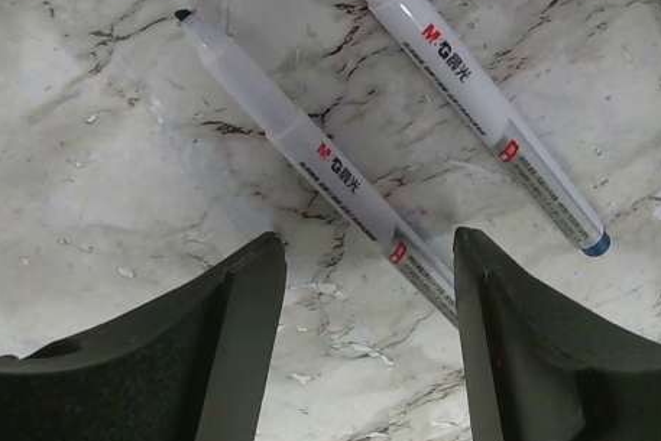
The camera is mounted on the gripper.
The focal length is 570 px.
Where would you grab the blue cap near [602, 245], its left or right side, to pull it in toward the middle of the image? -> left
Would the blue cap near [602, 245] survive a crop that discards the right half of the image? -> no
